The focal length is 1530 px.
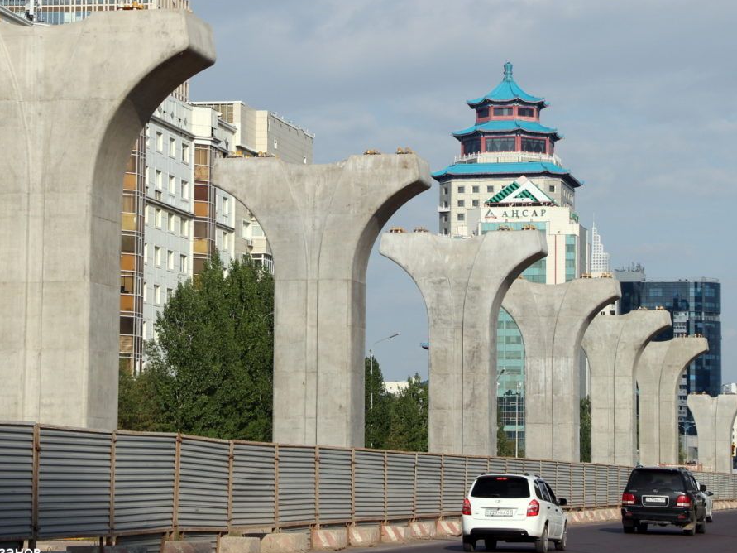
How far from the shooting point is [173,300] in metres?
77.5

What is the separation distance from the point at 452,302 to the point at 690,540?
63.6 ft

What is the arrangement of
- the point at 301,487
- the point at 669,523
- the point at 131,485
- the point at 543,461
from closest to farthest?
the point at 131,485, the point at 301,487, the point at 669,523, the point at 543,461

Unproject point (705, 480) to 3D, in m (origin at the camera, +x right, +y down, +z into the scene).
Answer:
(17.53, 10.59, 79.77)

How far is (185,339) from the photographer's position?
75978 mm

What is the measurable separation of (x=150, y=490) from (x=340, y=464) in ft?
27.4

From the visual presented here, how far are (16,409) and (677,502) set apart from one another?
18386 mm

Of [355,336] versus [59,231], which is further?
[355,336]

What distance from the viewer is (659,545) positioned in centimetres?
3187

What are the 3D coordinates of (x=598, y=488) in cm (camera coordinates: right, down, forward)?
(821, 757, 5477)

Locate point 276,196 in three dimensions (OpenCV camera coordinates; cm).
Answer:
(-241, -210, 4011)

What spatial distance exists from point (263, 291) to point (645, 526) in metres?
40.4

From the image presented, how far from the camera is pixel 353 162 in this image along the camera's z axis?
39069 mm

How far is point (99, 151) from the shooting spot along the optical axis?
25.3m

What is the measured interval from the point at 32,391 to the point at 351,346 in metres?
14.9

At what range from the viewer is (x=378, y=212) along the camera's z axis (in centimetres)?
3924

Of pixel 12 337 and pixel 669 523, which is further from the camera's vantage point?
pixel 669 523

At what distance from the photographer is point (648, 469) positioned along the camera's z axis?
38075 millimetres

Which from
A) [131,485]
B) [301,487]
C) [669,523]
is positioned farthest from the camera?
[669,523]

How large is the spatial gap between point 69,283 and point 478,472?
18.1m

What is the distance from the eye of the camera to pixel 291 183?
40.0m

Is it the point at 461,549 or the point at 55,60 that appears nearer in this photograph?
the point at 55,60

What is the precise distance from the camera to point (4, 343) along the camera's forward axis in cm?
2556
